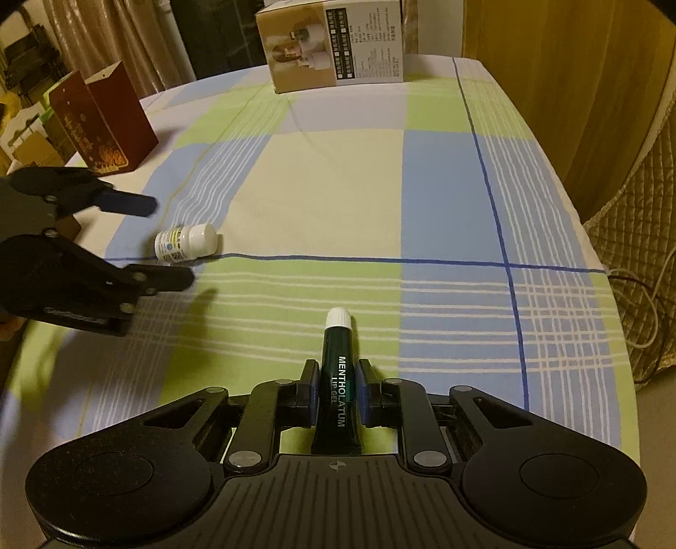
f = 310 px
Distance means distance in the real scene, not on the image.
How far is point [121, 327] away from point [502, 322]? 23.5 cm.
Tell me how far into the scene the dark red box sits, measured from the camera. 27.0 cm.
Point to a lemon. I'd need a view that shows the lemon, and this one doesn't.
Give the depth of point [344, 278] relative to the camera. 20.7 cm.
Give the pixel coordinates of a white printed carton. [334, 44]
